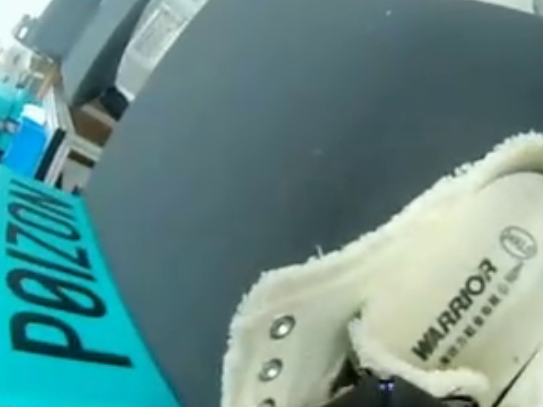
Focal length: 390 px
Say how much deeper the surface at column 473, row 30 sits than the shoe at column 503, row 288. 0.097 m
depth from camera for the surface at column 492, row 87 0.196 m
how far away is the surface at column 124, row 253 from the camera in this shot 0.392 m
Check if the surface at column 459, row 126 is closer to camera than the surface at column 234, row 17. yes
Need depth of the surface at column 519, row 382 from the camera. 0.101 m
